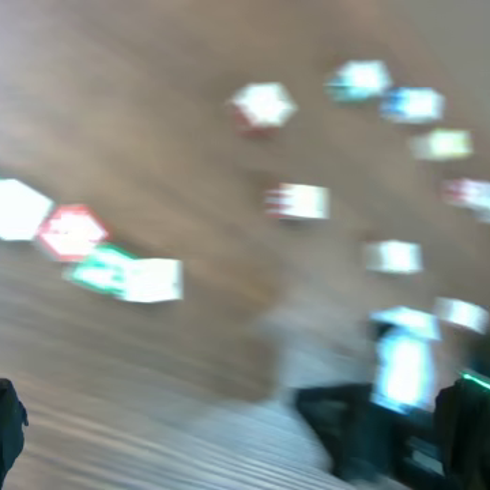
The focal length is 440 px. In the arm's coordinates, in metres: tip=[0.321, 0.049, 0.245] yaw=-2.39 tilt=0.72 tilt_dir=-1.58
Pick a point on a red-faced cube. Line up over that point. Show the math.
Red-faced cube: at (74, 232)
Spot straight below the gripper: (46, 305)
Offset right in the image ≈ 0.012 m
Offset up in the image ≈ 0.051 m
Image right, in the arm's axes = (cos(yaw), sin(yaw)) = (cos(-2.39), sin(-2.39)) = (-0.731, -0.683)
Image up, in the arm's axes = (-sin(yaw), cos(yaw)) = (0.683, -0.731)
Move = offset right * image right + offset up * image up = 0.012 * (-0.731, -0.683) + 0.051 * (0.683, -0.731) = (0.026, -0.045) m
Goal = tip + move = (0.321, 0.049) + (0.026, -0.045) = (0.347, 0.004) m
Distance to move = sqrt(0.026^2 + (-0.045)^2) = 0.052 m
Lined up already (within 0.02 m)? 0.052 >= 0.02, so no
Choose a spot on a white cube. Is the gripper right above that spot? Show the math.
White cube: at (394, 257)
Spot straight below the gripper: (46, 305)
Offset right in the image ≈ 0.342 m
Offset up in the image ≈ 0.039 m
Image right, in the arm's axes = (cos(yaw), sin(yaw)) = (cos(-2.39), sin(-2.39)) = (-0.731, -0.683)
Image up, in the arm's axes = (-sin(yaw), cos(yaw)) = (0.683, -0.731)
Move = offset right * image right + offset up * image up = 0.342 * (-0.731, -0.683) + 0.039 * (0.683, -0.731) = (-0.223, -0.262) m
Goal = tip + move = (0.321, 0.049) + (-0.223, -0.262) = (0.098, -0.213) m
Distance to move = sqrt((-0.223)^2 + (-0.262)^2) = 0.344 m
Lined up (within 0.02 m)? 0.344 >= 0.02, so no
